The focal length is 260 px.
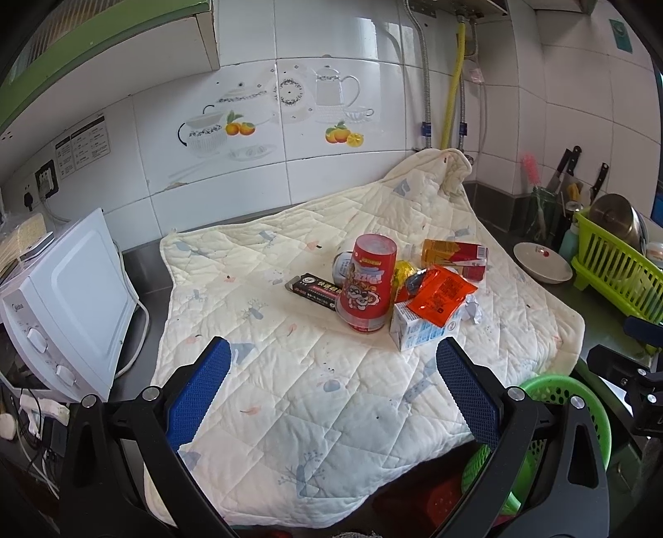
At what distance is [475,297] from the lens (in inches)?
17.30

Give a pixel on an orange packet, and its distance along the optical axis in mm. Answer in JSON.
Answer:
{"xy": [441, 298], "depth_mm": 339}

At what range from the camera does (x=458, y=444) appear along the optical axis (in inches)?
10.84

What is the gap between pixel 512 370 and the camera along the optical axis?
294 mm

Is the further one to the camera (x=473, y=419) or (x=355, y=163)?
(x=355, y=163)

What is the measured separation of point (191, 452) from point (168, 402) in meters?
0.28

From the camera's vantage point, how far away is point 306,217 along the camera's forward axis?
23.04 inches

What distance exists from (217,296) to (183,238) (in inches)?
6.14

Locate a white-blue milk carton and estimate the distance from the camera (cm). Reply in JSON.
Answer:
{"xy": [419, 327], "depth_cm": 33.2}

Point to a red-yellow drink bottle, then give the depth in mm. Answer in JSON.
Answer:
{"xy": [456, 255], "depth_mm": 465}

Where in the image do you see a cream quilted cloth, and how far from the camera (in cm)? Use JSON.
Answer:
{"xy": [290, 364], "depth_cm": 34.9}

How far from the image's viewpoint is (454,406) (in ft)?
0.88

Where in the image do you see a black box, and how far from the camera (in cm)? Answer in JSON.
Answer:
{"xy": [313, 288], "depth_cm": 46.7}

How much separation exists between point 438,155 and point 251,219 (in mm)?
462

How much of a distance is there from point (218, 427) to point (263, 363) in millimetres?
121

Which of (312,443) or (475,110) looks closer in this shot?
(312,443)

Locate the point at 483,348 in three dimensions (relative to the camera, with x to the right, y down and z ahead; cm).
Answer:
(23.5, 12.7, 33.8)

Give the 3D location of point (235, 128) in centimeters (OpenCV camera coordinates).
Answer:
(-21.0, -29.7, 45.9)

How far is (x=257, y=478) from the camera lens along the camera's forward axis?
0.674 ft

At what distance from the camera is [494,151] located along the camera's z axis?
650 millimetres

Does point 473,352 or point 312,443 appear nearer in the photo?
point 312,443

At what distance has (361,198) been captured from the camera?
616 millimetres

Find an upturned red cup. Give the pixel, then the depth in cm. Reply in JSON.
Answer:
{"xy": [369, 286], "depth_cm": 33.5}
